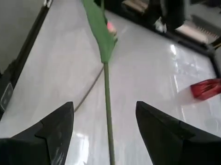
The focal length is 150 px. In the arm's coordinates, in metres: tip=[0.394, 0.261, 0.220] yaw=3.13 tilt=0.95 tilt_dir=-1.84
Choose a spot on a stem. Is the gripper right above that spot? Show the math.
Stem: at (108, 110)
Spot straight below the gripper: (58, 148)
Error right in the image ≈ 0.107 m
Error up in the image ≈ 0.090 m
Image right, in the arm's axes = (cos(yaw), sin(yaw)) = (cos(3.13), sin(3.13)) = (-1.000, 0.012)
Image up, in the arm's axes = (-sin(yaw), cos(yaw)) = (-0.012, -1.000)
Move = error right * image right + error up * image up = 0.107 * (-1.000, 0.012) + 0.090 * (-0.012, -1.000) = (-0.108, -0.089) m
New position = tip + move = (0.394, 0.261) + (-0.108, -0.089) = (0.286, 0.172) m
Length of the move = sqrt((-0.108)^2 + (-0.089)^2) = 0.140 m
Lined up (within 0.02 m)? 0.140 >= 0.02, so no
